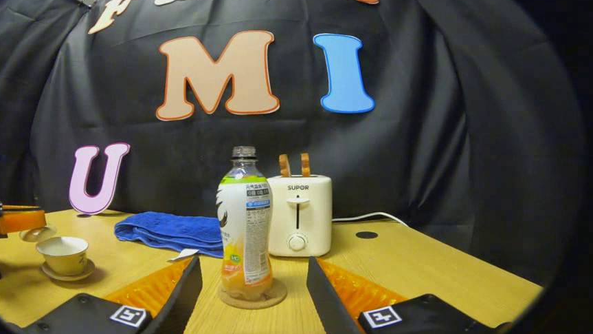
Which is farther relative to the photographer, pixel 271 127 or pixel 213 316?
pixel 271 127

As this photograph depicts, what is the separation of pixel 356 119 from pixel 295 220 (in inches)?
16.75

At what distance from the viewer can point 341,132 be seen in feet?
2.187

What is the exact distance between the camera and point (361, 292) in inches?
3.95

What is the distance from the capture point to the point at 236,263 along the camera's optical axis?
0.229 m

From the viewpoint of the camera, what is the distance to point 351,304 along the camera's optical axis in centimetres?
9.1

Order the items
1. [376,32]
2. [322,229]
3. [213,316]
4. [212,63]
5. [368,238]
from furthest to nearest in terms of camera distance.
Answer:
[376,32] → [212,63] → [368,238] → [322,229] → [213,316]

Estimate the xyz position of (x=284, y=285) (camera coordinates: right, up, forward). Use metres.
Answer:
(-0.011, -0.202, 0.288)

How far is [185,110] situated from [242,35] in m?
0.340

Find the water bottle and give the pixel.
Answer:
(245,222)

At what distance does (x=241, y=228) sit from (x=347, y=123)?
1.774 feet

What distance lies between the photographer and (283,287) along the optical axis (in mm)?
281

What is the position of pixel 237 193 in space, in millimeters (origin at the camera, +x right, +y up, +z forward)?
(-61, -32, 222)

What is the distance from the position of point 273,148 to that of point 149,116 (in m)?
0.450

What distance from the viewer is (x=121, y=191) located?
64.3cm

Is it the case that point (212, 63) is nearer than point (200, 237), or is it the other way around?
point (200, 237)

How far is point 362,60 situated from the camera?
642mm

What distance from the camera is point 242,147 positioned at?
9.99 inches
